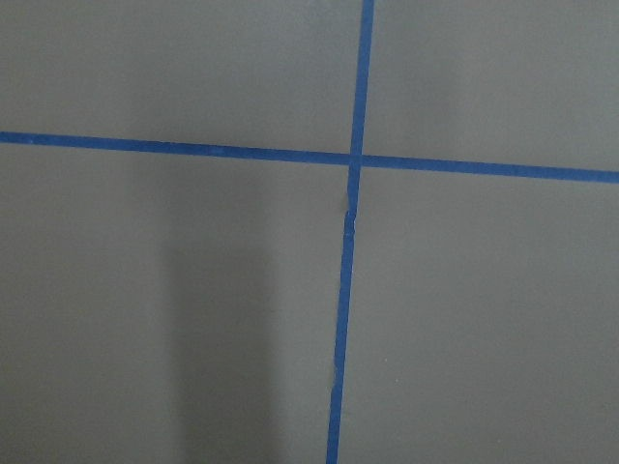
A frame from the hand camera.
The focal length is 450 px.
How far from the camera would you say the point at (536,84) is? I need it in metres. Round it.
approx. 0.38 m
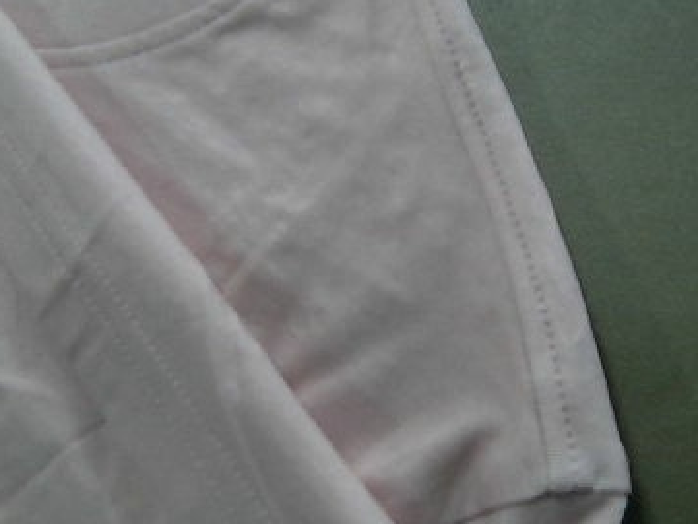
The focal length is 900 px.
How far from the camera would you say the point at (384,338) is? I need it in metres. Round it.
approx. 0.17 m
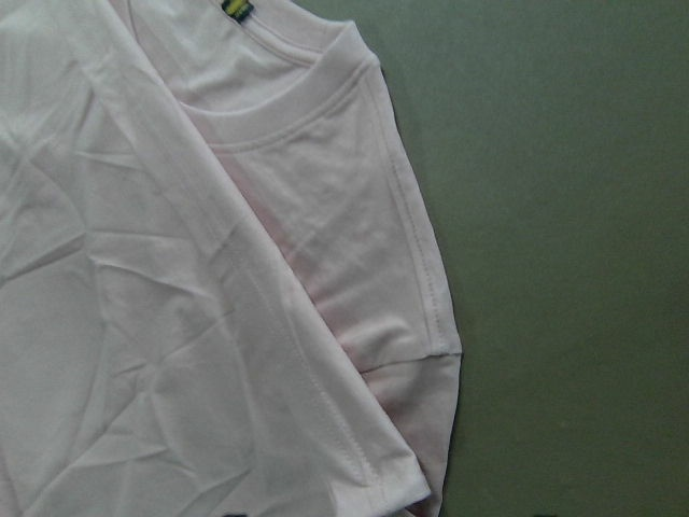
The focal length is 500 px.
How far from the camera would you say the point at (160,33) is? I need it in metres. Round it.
approx. 0.26 m
